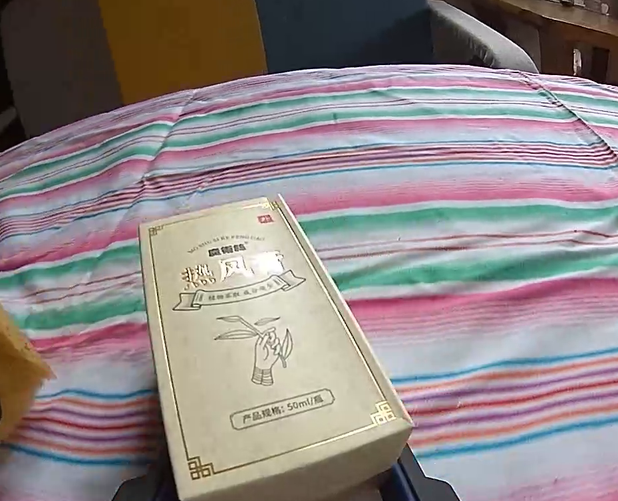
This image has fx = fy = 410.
(1) Check whether the spot at (x=87, y=323) lies at a greater depth than the cream box at (x=265, y=360).
Solution: yes
(2) Which is further into the scene, the spot at (x=327, y=296) or the striped cloth at (x=552, y=266)?
Solution: the striped cloth at (x=552, y=266)
(3) What's the depth to the spot at (x=402, y=363)? Answer in cm.
Solution: 14.2 centimeters
(4) Is the spot at (x=257, y=60) or is the spot at (x=439, y=363) the farther one from the camera?
Solution: the spot at (x=257, y=60)
